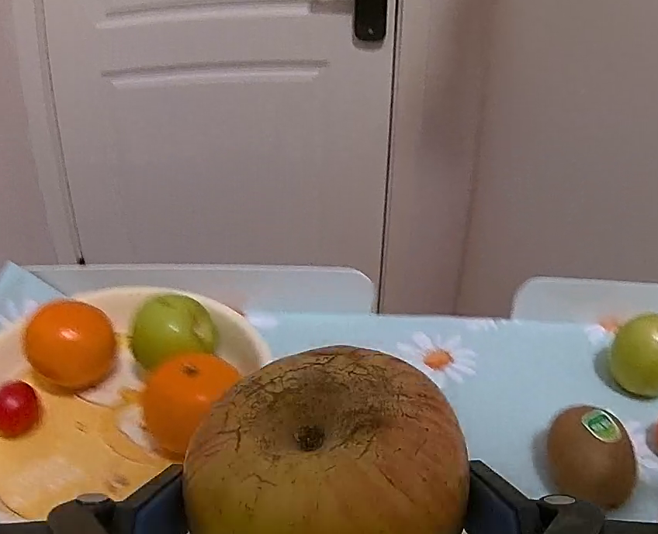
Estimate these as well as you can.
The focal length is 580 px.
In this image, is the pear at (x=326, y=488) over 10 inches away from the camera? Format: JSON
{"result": false}
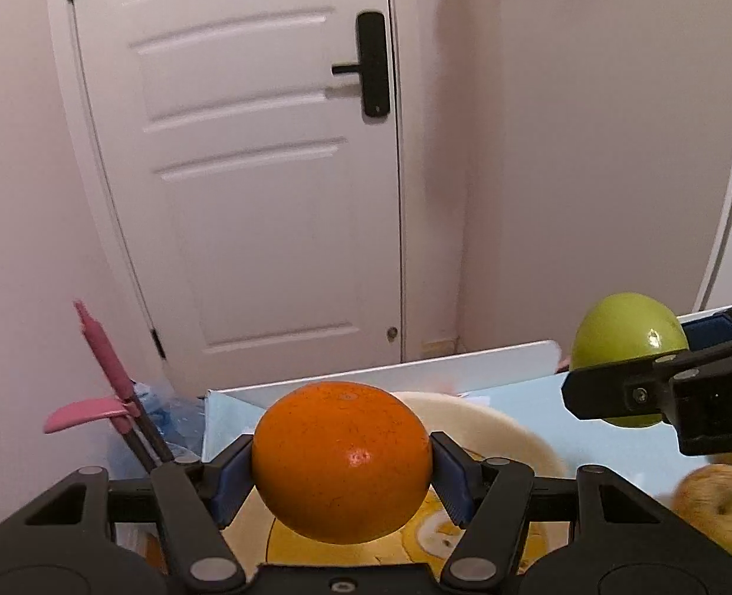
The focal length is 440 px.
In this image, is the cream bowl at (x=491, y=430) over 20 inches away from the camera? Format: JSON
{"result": false}
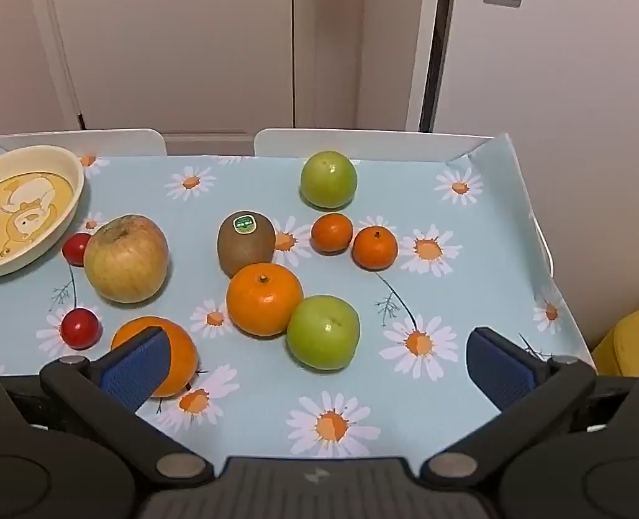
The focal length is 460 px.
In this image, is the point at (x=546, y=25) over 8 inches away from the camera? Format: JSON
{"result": true}
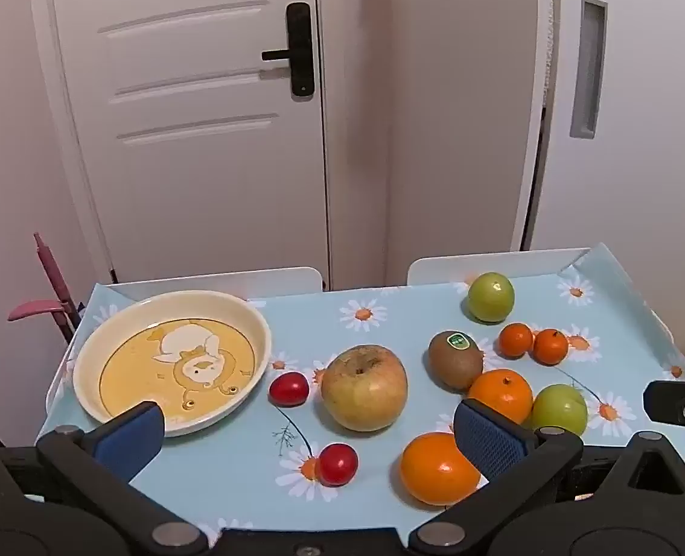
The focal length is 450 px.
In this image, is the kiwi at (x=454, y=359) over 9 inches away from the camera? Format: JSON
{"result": true}
